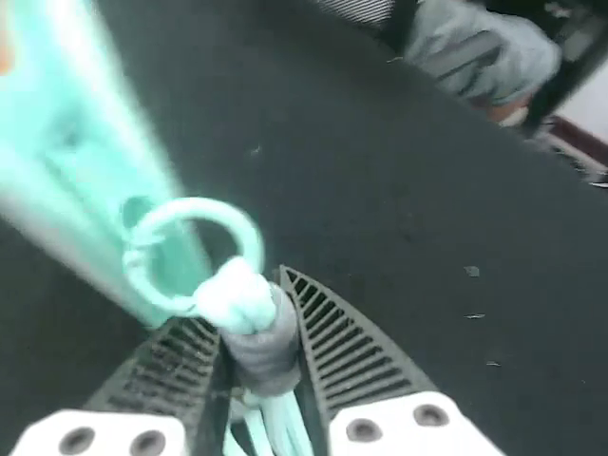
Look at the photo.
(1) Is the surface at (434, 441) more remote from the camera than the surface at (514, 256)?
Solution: Nope.
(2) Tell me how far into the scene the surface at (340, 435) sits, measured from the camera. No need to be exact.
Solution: 8 cm.
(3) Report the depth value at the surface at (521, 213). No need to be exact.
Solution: 36 cm.
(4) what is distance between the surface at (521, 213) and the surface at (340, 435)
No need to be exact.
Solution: 33 cm.
